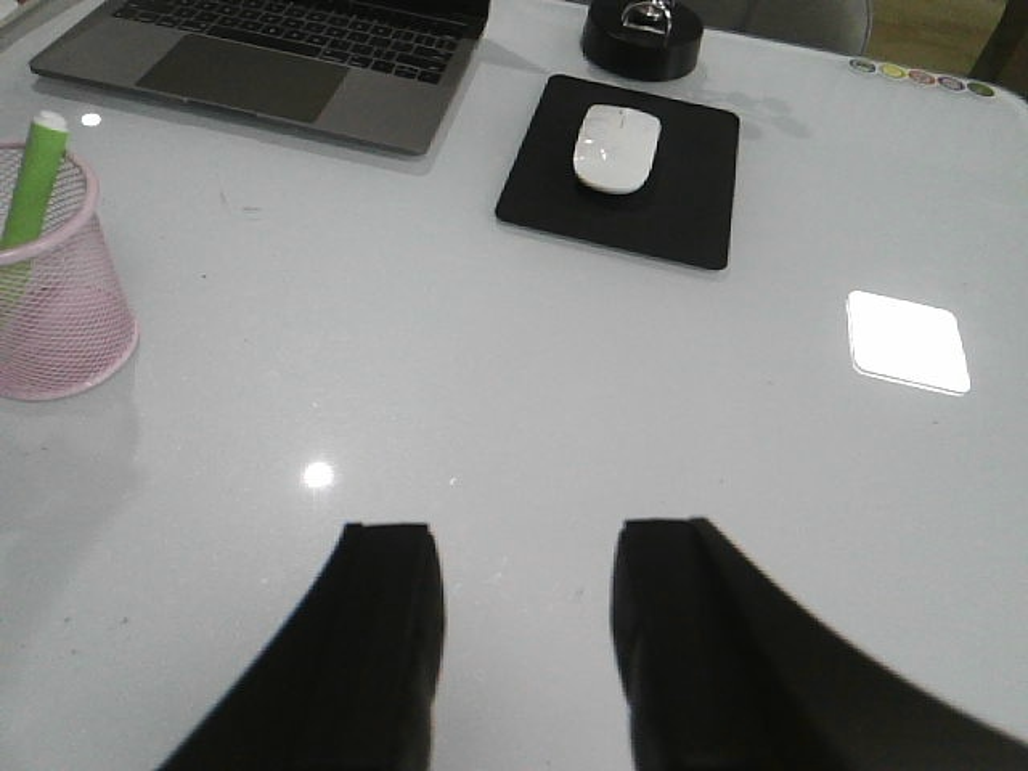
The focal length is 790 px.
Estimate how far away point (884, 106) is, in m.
0.71
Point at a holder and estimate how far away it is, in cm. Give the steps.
Location: (47, 296)
Edges: (69, 155), (69, 395)
Apparent span = 395 − 155 = 240 px
Physical span ≈ 12.1 cm
Depth = focal length × physical span ÷ apparent span = 790 × 12.1 ÷ 240 = 39.8 cm
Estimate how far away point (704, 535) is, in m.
0.11
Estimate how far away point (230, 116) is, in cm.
58.8
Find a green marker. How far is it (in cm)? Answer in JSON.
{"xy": [28, 179], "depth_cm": 37.6}
